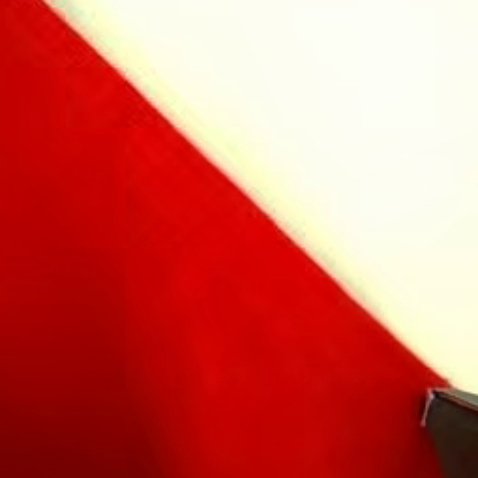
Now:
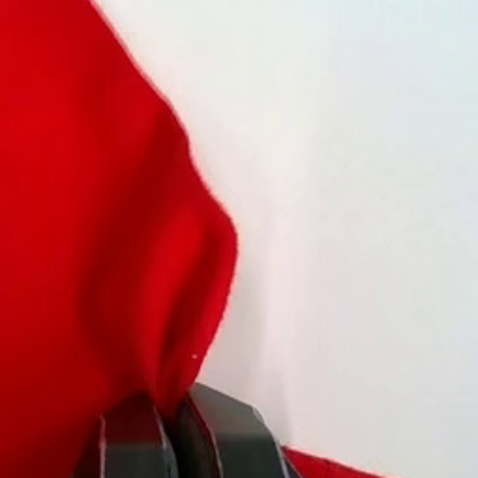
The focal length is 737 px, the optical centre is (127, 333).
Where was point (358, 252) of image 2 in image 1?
out of view
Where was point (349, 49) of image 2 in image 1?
out of view
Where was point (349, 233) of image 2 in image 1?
out of view
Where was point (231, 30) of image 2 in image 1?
out of view
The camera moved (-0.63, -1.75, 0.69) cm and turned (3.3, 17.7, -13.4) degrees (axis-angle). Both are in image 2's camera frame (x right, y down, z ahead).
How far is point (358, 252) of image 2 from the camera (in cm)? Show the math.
Match in image 1: out of view, so can't triangulate
Depth: about 13.5 cm
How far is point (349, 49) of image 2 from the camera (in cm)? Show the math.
Match in image 1: out of view, so can't triangulate
Depth: about 14.9 cm
